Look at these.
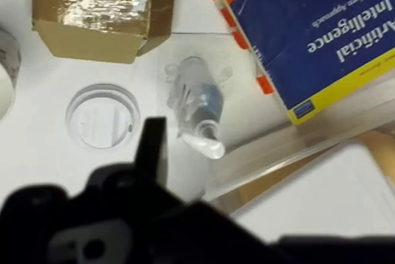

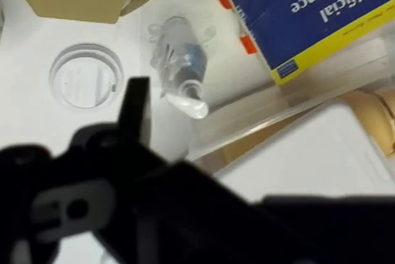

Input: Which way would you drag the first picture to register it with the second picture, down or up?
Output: Up
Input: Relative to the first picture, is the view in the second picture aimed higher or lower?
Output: Lower
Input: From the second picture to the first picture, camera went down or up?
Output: Up
